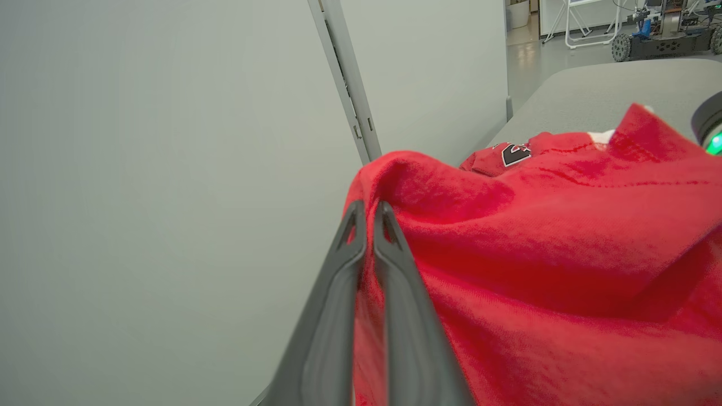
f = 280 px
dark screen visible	0
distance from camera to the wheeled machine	1.671 metres
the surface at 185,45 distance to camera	0.428 metres
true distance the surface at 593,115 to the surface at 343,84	0.640 metres
